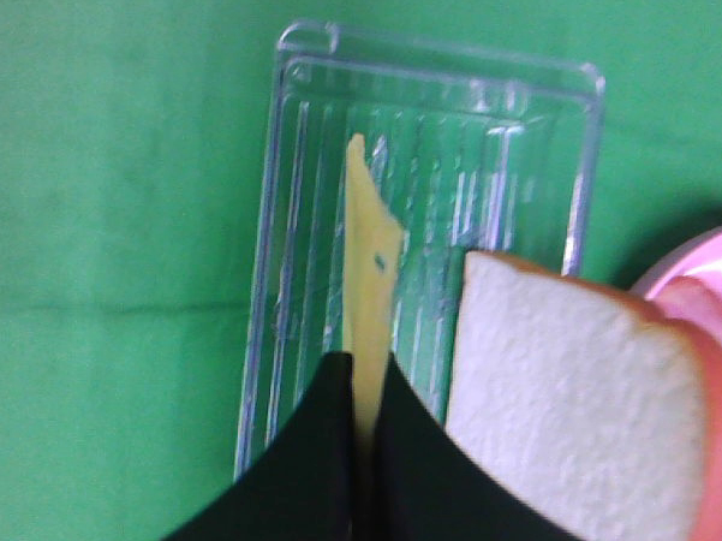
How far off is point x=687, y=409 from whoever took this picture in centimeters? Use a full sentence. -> Point x=687, y=409 lies at roughly 17.6 cm from the camera.
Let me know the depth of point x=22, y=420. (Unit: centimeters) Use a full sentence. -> In camera coordinates, point x=22, y=420 has a depth of 25.4 cm.
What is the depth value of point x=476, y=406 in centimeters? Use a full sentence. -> From where the picture was taken, point x=476, y=406 is about 26.6 cm away.
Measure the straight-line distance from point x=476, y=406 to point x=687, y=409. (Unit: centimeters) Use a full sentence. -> distance from point x=476, y=406 to point x=687, y=409 is roughly 10.2 cm
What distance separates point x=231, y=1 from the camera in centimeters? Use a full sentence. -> Point x=231, y=1 is at a depth of 24.6 cm.
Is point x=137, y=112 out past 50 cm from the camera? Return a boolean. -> false
